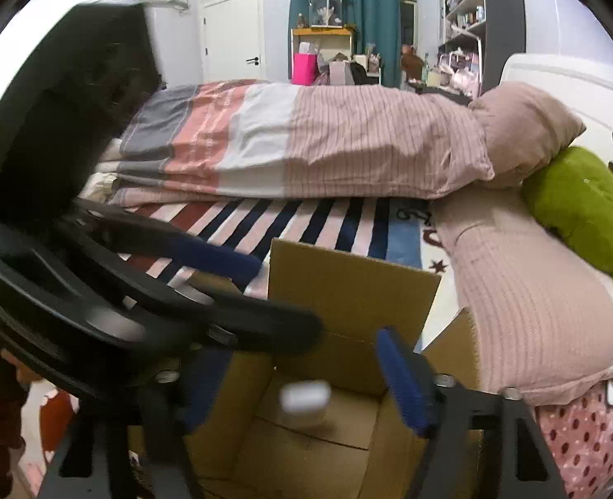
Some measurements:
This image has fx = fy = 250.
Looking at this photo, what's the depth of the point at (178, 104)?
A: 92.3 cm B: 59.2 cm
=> B
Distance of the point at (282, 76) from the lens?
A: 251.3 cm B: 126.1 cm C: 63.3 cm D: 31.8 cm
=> A
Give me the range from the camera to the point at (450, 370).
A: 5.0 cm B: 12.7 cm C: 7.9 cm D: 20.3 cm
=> B
